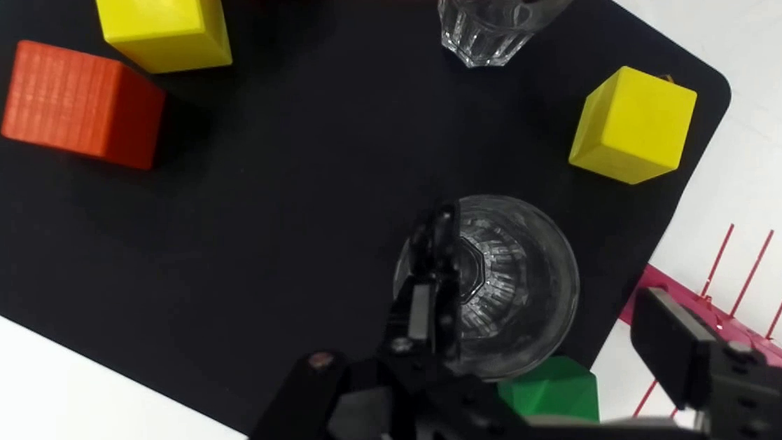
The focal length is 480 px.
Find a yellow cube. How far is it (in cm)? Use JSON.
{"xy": [639, 107], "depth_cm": 27.8}
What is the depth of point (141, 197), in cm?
29.5
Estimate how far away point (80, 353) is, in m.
0.293
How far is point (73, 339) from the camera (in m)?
0.292
